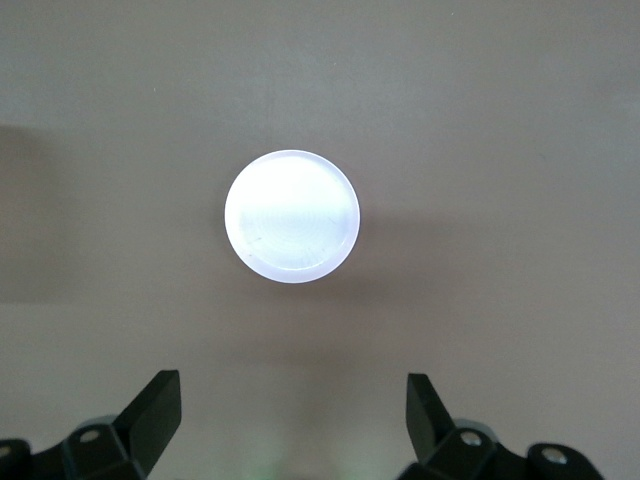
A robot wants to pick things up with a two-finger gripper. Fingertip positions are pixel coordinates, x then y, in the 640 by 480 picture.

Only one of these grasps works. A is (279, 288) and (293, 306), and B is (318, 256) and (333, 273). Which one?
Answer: B

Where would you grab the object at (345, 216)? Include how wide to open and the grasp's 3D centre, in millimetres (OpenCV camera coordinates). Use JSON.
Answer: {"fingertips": [[328, 228], [366, 234]], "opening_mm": 55, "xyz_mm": [35, -14, 548]}

